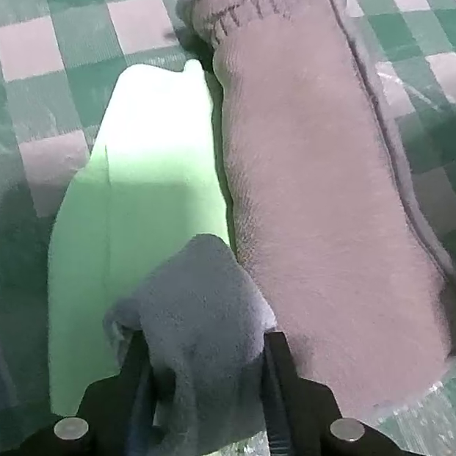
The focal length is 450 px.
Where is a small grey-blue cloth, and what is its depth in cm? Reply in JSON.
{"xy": [201, 313], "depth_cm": 11.3}
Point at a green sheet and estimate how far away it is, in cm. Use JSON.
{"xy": [150, 144], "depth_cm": 18.6}
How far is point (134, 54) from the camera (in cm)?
21.0
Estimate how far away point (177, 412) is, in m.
0.10
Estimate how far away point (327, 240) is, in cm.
15.7
